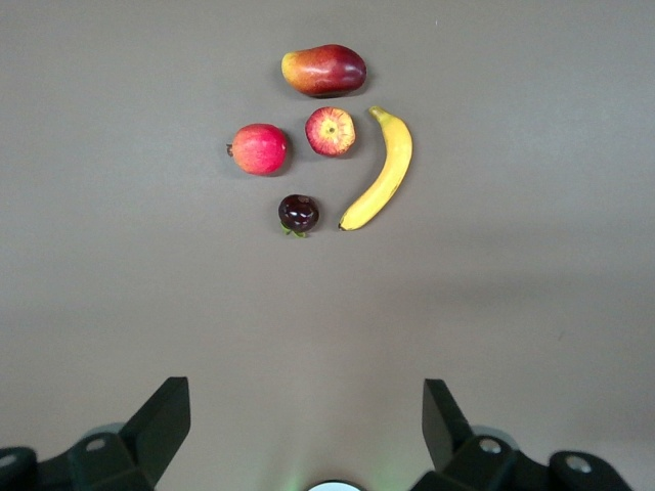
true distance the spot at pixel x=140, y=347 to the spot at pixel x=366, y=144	52.0 cm
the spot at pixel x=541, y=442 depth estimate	67.3 cm
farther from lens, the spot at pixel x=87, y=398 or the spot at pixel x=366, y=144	the spot at pixel x=87, y=398
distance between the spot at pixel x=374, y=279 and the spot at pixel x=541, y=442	40.5 cm
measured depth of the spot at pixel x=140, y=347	69.3 cm
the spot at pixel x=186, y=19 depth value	60.1 cm
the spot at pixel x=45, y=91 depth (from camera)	63.2 cm
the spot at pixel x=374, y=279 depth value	64.9 cm
